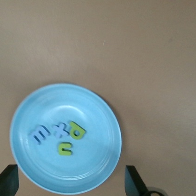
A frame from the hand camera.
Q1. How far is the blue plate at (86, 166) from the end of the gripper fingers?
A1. approximately 18cm

